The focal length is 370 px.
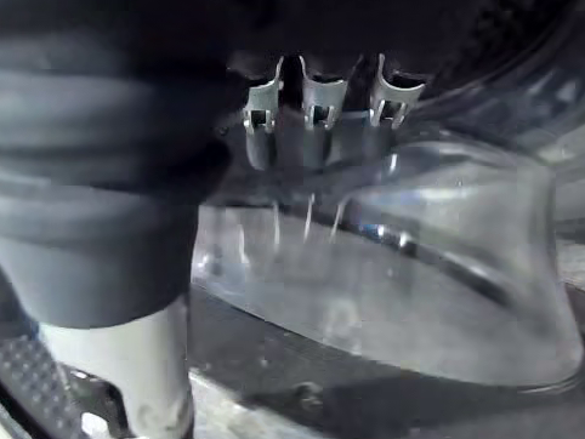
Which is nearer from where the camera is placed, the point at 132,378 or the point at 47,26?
the point at 47,26

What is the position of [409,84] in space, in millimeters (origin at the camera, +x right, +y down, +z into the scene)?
(40, -47, 133)

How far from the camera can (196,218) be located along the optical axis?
71mm

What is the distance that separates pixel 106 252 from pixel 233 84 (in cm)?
3.6

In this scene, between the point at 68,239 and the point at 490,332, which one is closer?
the point at 68,239

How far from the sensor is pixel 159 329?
0.071 m

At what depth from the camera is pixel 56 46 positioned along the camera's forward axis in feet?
0.153

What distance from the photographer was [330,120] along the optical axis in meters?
0.155

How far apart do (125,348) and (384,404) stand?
0.088 m

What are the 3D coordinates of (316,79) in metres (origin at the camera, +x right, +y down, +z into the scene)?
(0.008, -0.047, 0.126)

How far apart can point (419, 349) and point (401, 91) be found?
0.100 metres

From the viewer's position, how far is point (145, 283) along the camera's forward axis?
65 millimetres

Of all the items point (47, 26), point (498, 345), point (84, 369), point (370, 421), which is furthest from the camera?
point (498, 345)

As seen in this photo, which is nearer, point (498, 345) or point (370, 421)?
point (370, 421)

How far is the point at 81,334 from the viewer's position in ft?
0.211

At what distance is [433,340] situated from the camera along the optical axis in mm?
151

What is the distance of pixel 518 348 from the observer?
14.7cm

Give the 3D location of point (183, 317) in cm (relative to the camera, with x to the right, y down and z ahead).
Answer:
(-2.4, 2.1, 7.8)

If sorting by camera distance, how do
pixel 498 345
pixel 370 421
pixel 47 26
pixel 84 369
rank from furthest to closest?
pixel 498 345 → pixel 370 421 → pixel 84 369 → pixel 47 26

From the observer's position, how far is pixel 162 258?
6.6 centimetres

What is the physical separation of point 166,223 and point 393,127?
136mm

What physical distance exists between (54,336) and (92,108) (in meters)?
0.043
